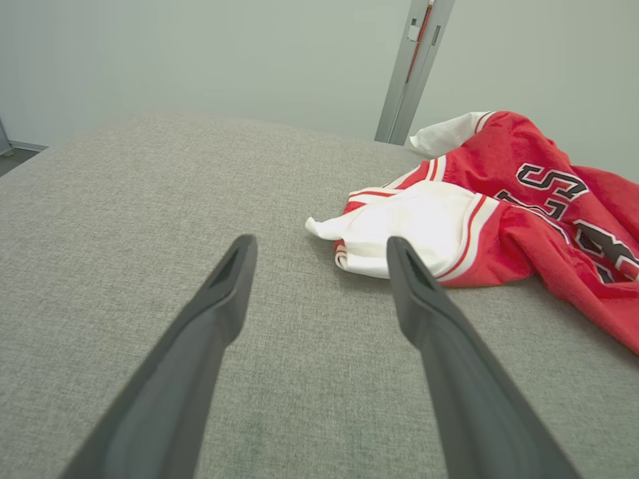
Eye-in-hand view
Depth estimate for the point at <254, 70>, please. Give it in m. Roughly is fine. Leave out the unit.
0.68

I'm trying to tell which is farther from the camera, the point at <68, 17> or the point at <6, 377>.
point at <68, 17>

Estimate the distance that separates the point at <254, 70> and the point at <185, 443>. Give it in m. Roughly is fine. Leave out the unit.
0.75

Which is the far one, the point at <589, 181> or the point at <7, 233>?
point at <589, 181>

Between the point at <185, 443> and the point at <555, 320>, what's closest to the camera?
point at <185, 443>

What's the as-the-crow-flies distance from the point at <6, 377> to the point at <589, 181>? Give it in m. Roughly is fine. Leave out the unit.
0.44

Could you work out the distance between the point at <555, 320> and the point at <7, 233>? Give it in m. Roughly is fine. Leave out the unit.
0.39

